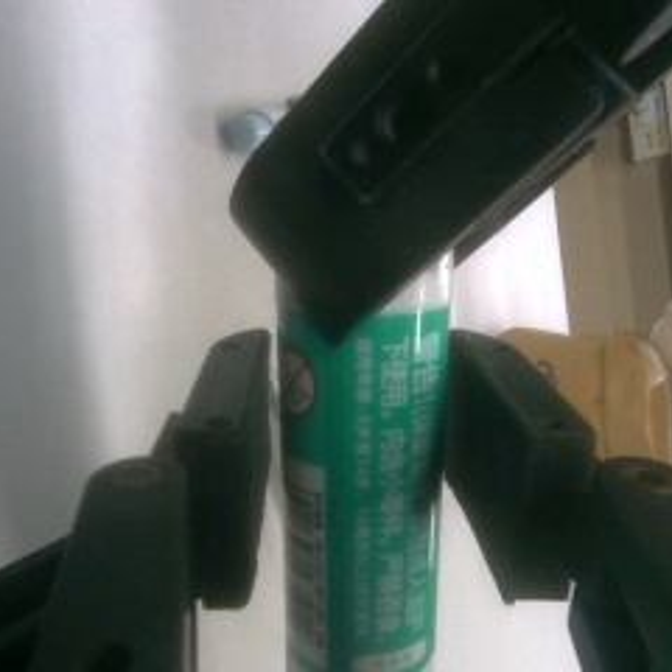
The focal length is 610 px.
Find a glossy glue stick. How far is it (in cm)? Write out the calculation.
Position in the image: (362, 385)
Edge pixels: (284, 464), (441, 464)
Size in pixels = 441 − 284 = 157 px
Physical size ≈ 2.1 cm
Depth = focal length × physical size ÷ size in pixels = 610 × 2.1 ÷ 157 = 8.2 cm
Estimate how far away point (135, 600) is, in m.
0.05
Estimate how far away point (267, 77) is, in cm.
19.1
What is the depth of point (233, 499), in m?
0.07
